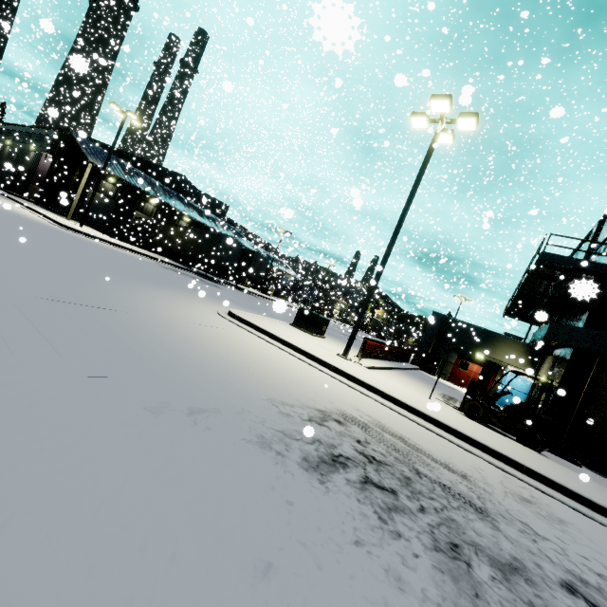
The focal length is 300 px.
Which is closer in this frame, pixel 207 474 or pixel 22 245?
pixel 207 474

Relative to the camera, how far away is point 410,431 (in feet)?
21.5

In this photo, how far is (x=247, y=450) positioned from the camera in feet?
10.7

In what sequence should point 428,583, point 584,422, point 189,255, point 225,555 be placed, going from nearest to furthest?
1. point 225,555
2. point 428,583
3. point 584,422
4. point 189,255

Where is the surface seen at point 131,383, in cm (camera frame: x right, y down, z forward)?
(-207, 97, 366)

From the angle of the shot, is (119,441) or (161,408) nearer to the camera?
(119,441)

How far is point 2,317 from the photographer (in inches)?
156

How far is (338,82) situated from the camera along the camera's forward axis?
6094 mm

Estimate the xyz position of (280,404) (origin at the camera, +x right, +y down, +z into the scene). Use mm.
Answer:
(-379, 1646, 4945)

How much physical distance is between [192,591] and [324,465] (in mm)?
2154

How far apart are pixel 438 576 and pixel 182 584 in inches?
84.6

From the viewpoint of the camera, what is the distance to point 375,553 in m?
2.53

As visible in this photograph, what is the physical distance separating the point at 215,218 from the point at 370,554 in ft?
150

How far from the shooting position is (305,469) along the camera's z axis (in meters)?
3.35

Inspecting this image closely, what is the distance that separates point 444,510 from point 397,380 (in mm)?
9482

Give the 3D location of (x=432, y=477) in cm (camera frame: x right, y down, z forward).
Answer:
(195, 263, 459)

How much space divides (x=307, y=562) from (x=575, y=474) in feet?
30.8

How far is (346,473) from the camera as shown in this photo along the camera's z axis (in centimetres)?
363

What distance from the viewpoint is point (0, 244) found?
8.11 metres

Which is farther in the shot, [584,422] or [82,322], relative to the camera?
[584,422]

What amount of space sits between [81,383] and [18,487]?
1.52 m

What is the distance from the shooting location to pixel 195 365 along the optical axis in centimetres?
511

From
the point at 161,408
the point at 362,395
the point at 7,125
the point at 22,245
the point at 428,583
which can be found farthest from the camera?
the point at 7,125
